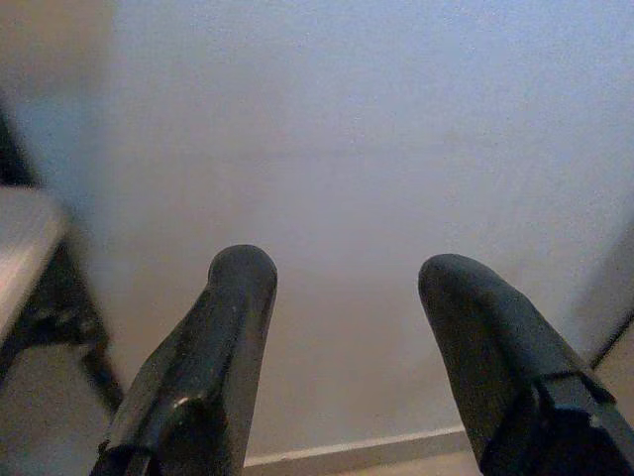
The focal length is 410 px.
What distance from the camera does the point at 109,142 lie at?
0.340 metres

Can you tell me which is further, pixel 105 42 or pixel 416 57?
pixel 416 57

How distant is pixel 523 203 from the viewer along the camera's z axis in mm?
474

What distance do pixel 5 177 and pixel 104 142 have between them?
0.255ft

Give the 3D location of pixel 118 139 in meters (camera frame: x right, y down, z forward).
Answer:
(-0.171, -0.082, 0.339)

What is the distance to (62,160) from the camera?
0.339 metres

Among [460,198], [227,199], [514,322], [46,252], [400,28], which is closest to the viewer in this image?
[514,322]

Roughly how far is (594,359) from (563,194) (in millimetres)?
406

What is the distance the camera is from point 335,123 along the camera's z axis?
369 millimetres

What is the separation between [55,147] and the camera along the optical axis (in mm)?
332

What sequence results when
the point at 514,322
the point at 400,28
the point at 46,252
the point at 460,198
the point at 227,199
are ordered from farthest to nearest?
the point at 460,198 > the point at 227,199 > the point at 400,28 > the point at 46,252 > the point at 514,322

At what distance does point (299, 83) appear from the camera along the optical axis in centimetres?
34.1

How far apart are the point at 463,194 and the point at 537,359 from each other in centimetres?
41.3

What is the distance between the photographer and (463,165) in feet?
1.398

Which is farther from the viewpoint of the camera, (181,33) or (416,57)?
(416,57)

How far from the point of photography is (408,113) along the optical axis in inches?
14.88

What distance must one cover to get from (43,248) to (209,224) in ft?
0.496

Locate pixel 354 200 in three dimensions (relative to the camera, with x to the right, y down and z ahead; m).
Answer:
(0.035, -0.038, 0.425)

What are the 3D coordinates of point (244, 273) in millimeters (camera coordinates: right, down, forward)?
(-16, 8, 87)

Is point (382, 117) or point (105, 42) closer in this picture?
point (105, 42)

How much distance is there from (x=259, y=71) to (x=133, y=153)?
13.0 centimetres

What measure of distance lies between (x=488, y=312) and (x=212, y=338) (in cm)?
4.8

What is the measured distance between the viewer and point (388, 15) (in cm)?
32.2
